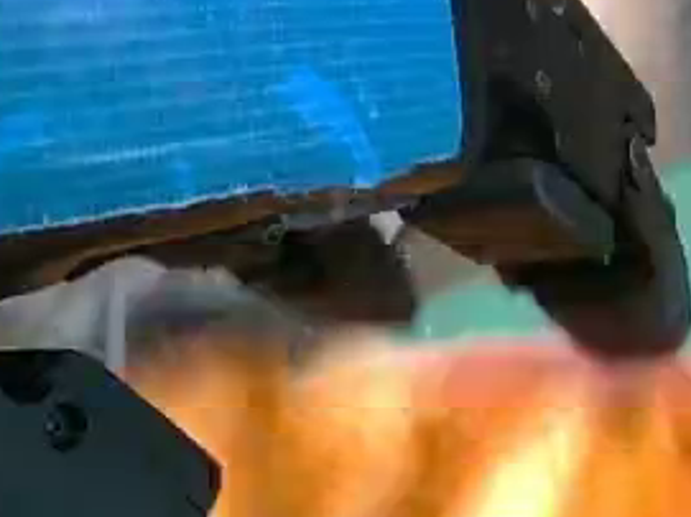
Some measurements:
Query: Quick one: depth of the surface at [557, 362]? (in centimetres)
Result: 24.9 cm
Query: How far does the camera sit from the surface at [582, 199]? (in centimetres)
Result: 13.4 cm
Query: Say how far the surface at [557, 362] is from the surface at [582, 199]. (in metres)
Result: 0.122 m
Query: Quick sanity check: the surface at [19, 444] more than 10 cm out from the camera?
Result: Nope
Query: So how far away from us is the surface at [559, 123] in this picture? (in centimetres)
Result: 12.9 cm
